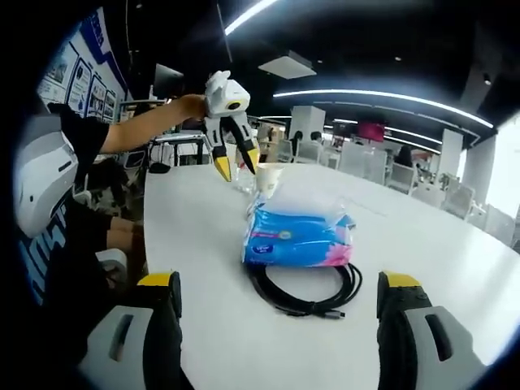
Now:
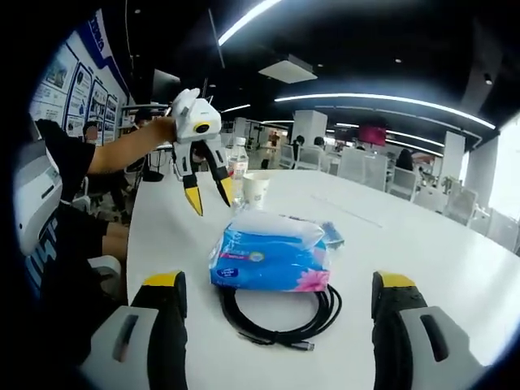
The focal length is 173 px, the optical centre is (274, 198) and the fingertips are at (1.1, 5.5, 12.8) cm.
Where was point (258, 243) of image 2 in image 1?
[285, 222]
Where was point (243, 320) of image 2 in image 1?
[278, 294]
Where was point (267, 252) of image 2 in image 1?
[294, 230]
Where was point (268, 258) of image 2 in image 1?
[295, 236]
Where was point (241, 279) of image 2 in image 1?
[275, 255]
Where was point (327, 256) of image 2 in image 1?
[347, 234]
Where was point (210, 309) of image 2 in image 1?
[242, 287]
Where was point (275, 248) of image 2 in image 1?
[301, 226]
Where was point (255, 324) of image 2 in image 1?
[292, 296]
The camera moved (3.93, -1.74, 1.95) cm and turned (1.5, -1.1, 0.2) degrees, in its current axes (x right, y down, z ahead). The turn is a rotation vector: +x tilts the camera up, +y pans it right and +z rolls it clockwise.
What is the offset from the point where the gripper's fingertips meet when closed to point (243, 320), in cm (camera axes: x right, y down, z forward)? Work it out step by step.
In image 1: (278, 294)
Lens distortion: too large to triangulate
Estimated depth ≈ 14.4 cm
Right of the camera ≈ -3.3 cm
Down from the camera ≈ 12.7 cm
From the fingertips = (right, down, depth) - fingertips = (-3.3, 12.7, 14.4) - (1.1, 5.5, 12.8) = (-4.4, 7.2, 1.6) cm
Between the fingers? no
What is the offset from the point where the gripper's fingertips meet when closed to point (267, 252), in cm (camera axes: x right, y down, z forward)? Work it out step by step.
In image 1: (294, 230)
Lens distortion: small
With the camera's turn undone = (294, 230) rotated by (-1.5, 1.1, -0.2) degrees = (298, 235)
Shift in x = 298 - 267 = 31 px
Pixels from centre = 298 - 274 = 24 px
Depth = (focal length · move right - pixels from centre · move ahead) / shift = (173 · 3.93 - 24 · 1.95) / 31 = (679.89 - 46.8) / 31 = 633.09 / 31 = 20.4 cm
Right of the camera ≈ -0.9 cm
Down from the camera ≈ 6.6 cm
From the fingertips = (right, down, depth) - fingertips = (-0.9, 6.6, 20.4) - (1.1, 5.5, 12.8) = (-2.0, 1.1, 7.6) cm
Between the fingers? no
